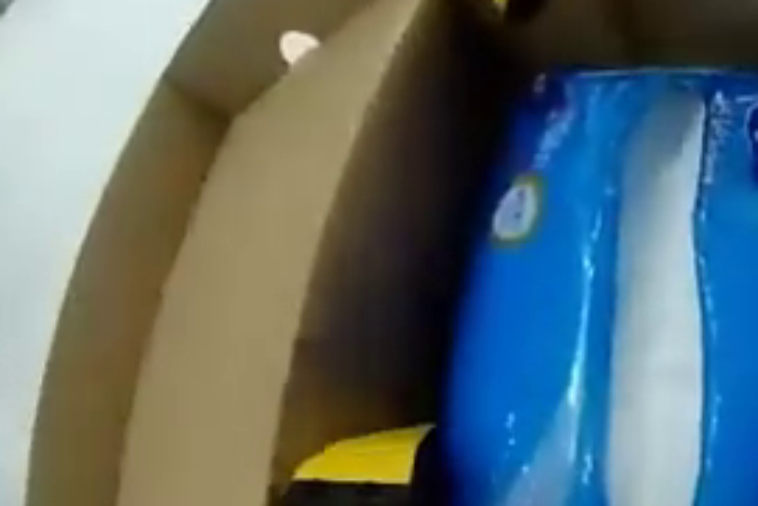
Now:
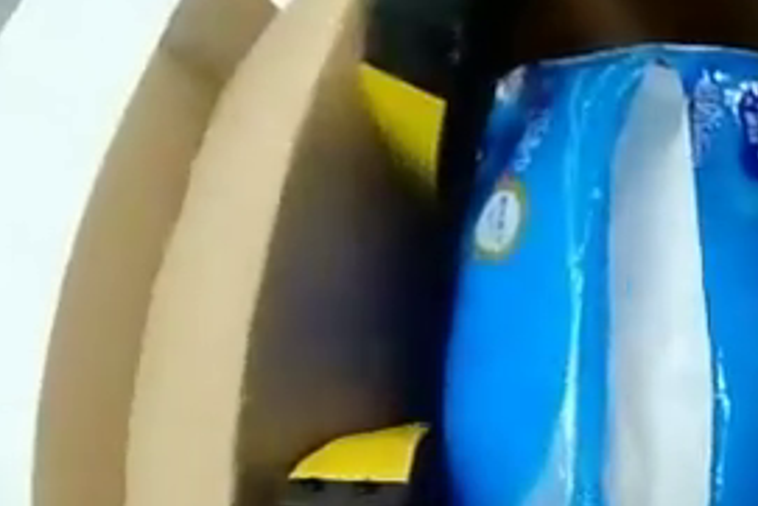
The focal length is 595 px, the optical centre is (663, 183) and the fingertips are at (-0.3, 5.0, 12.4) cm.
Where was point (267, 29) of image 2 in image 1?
[278, 81]
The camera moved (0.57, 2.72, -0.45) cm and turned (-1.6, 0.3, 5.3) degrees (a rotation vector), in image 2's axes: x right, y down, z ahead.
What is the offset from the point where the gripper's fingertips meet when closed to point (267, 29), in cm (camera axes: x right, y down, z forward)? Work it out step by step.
Same point in image 1: (278, 81)
Lens distortion: too large to triangulate
Estimated depth ≈ 17.4 cm
Right of the camera ≈ -14.3 cm
Down from the camera ≈ -5.5 cm
From the fingertips = (right, down, depth) - fingertips = (-14.3, -5.5, 17.4) - (-0.3, 5.0, 12.4) = (-14.0, -10.5, 5.0) cm
Between the fingers? no
